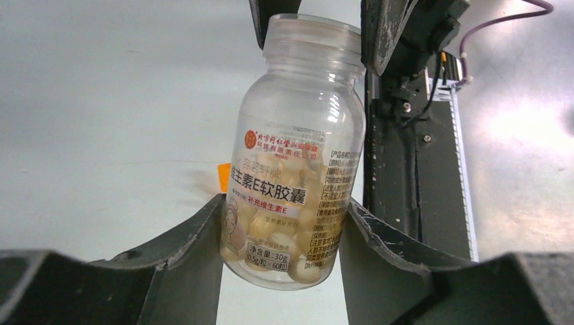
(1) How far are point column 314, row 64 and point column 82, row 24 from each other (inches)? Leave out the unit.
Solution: 23.6
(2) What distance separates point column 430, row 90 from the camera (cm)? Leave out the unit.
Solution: 44.5
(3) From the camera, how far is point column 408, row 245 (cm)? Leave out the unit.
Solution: 8.2
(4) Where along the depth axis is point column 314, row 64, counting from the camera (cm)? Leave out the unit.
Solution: 9.8
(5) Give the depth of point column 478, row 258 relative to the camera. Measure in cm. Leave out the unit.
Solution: 35.4
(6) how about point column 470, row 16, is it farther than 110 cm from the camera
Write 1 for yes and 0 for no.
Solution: 0
